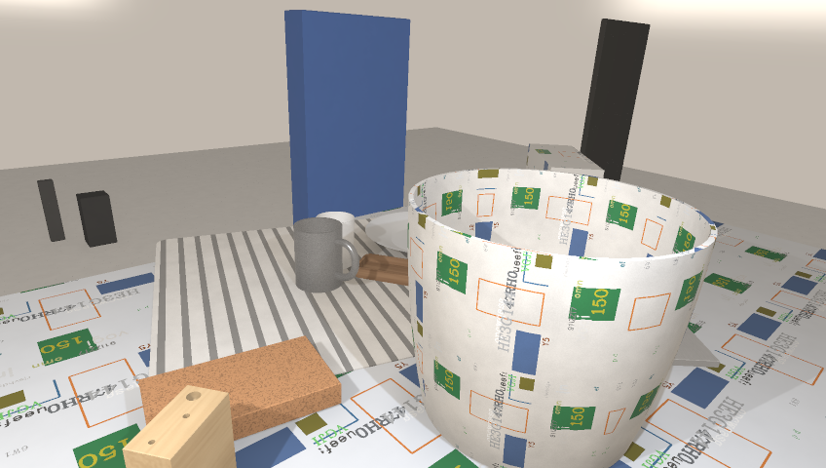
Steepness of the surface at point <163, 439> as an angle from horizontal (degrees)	0
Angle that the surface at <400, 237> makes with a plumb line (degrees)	90
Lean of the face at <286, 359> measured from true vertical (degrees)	90
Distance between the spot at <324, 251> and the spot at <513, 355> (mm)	368
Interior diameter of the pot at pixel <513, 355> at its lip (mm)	235
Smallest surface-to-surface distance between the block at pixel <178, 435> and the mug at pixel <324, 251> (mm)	294
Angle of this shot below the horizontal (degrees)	21
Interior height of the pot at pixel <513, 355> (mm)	193
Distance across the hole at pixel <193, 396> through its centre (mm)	10
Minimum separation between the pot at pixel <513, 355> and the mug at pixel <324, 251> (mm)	157
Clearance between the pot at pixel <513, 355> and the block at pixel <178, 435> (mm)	153
